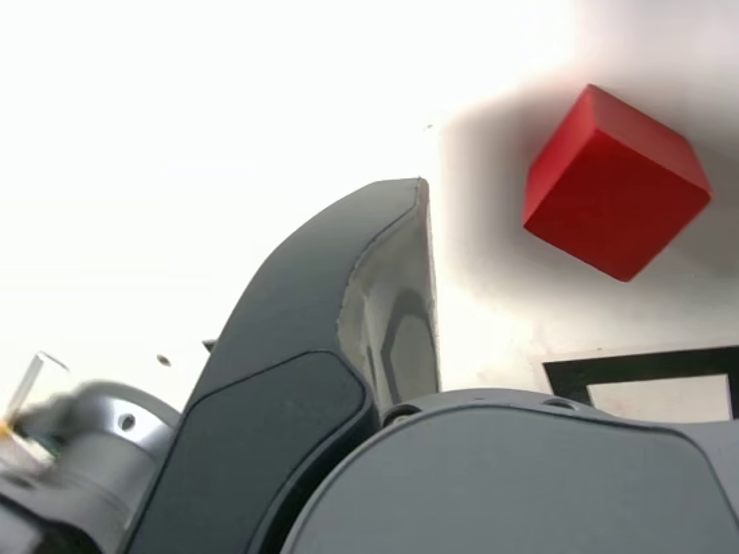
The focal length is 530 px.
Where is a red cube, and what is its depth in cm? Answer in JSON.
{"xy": [617, 184], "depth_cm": 15.1}
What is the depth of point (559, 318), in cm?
23.6
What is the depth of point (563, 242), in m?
0.165
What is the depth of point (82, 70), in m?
0.217
